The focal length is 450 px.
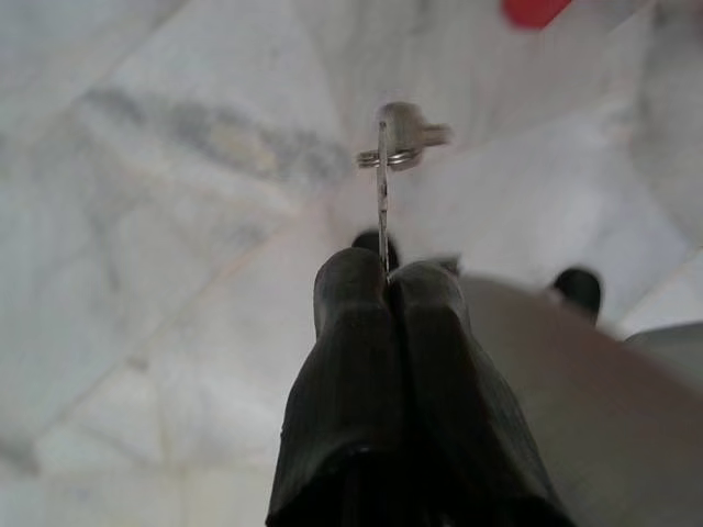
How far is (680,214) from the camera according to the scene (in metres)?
0.60

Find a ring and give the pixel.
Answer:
(398, 158)

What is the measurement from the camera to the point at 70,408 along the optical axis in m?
0.63

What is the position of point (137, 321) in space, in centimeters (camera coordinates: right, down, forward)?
(-29.5, 7.4, 62.0)

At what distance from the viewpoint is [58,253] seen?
618 mm

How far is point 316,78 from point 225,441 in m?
0.52

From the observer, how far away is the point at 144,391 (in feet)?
2.05

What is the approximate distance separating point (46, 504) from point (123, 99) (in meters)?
0.57

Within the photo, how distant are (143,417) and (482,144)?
23.59 inches

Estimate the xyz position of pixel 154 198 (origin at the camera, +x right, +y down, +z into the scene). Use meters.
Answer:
(-0.267, -0.094, 0.608)

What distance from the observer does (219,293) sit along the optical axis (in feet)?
2.02

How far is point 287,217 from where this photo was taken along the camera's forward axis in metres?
0.61

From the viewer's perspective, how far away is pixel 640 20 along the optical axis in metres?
0.58

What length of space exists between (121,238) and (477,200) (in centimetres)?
48.7

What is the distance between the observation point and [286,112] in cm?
59.3
